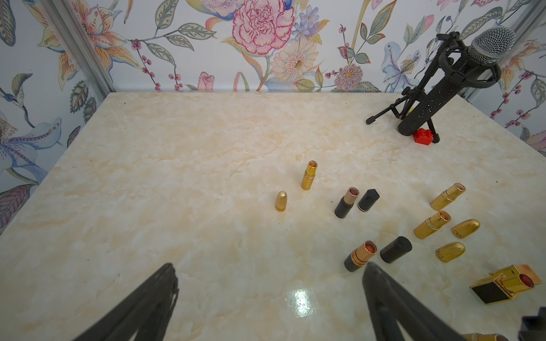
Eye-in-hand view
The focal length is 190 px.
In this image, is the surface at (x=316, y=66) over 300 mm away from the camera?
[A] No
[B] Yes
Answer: [B] Yes
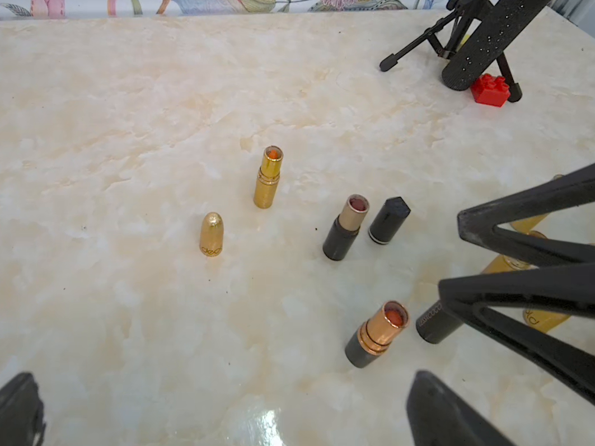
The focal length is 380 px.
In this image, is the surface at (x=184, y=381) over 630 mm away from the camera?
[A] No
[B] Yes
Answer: [A] No
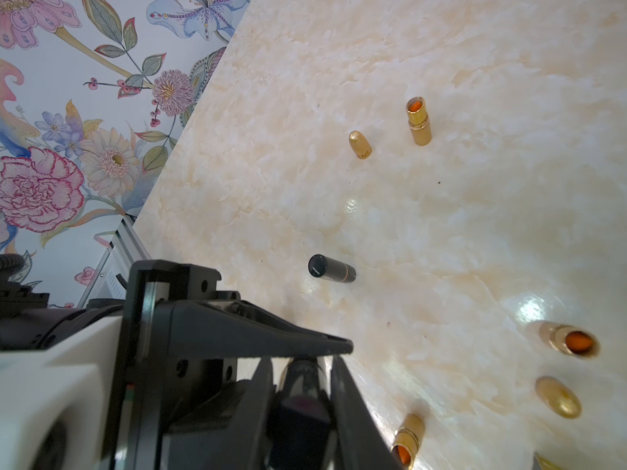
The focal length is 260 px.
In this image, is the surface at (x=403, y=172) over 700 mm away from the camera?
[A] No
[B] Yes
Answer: [A] No
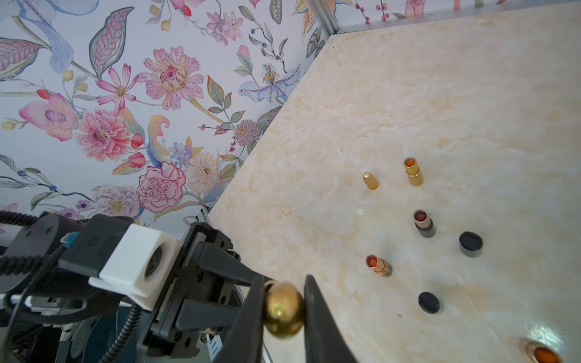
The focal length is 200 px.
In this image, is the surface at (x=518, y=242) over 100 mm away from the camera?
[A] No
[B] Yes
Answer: [B] Yes
